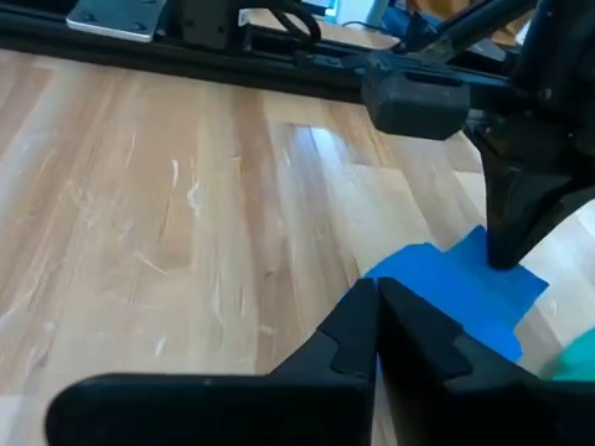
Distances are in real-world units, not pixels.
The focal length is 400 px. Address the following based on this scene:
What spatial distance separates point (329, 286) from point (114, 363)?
92 mm

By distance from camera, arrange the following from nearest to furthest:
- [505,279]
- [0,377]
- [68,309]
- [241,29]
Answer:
[0,377] → [68,309] → [505,279] → [241,29]

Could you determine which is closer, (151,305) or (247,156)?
(151,305)

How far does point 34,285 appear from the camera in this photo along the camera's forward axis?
160 mm

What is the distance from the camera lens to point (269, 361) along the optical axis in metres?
0.15

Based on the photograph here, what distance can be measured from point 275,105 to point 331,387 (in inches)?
11.46

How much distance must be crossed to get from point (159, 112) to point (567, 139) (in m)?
0.23

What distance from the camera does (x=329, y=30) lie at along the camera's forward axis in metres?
0.43

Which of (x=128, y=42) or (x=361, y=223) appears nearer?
(x=361, y=223)

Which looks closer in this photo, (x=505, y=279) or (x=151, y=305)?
(x=151, y=305)

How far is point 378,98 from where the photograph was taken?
0.505 ft

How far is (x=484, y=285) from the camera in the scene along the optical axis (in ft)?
0.65

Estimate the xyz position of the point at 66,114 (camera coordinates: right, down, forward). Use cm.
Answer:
(-13.4, -6.3, 24.2)

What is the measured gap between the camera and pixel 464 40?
35.7 cm

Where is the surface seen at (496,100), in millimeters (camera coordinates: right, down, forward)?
(85, -52, 165)

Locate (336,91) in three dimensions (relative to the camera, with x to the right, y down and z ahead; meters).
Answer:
(0.032, -0.108, 0.327)

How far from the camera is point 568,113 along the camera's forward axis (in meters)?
0.15

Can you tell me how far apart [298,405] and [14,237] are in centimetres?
18.2

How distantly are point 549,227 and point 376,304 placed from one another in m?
0.16

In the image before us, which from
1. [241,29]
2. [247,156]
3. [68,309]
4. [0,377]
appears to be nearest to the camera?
[0,377]

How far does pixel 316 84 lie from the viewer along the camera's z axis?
32.2 centimetres

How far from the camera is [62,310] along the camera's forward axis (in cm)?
15.5

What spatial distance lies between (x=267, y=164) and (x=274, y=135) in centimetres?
3.5
